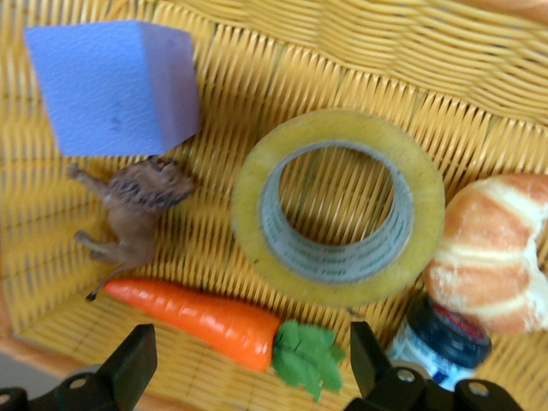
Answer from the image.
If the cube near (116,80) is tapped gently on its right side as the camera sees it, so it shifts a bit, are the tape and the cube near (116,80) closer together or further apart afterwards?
further apart
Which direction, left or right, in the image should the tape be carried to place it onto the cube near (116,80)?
left
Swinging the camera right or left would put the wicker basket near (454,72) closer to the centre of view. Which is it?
right
